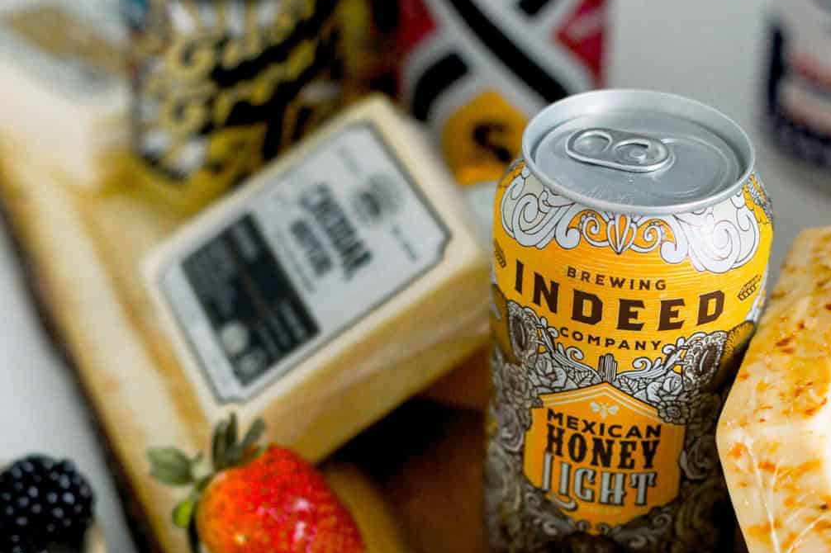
The real-world length of the silver can lid at (x=636, y=149) comes to approximately 0.054 meters.
The segment joining the partially visible beer can at (x=621, y=335) and the silver can lid at (x=636, y=149) has a length of 0.045 meters.
The range from the camera to the silver can lid at (x=636, y=149) is 0.586 meters.
